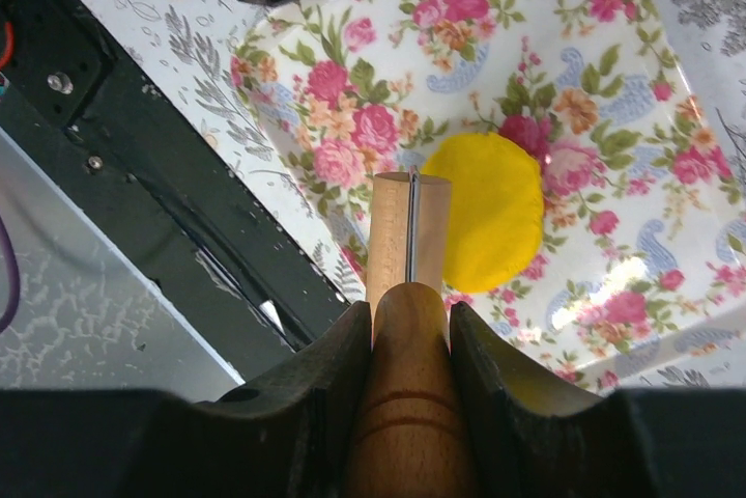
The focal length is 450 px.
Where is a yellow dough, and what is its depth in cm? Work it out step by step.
Location: (490, 170)
Edges: (474, 133), (504, 282)
Span in the image = √((504 − 474)² + (282 − 133)²) = 152 px
Physical span ≈ 8.6 cm
Depth = focal length × physical span ÷ span in the image = 450 × 8.6 ÷ 152 = 25.5 cm
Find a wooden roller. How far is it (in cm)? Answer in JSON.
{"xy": [410, 457], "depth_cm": 8.7}
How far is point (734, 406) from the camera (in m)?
0.033
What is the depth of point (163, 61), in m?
0.293
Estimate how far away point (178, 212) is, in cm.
32.5
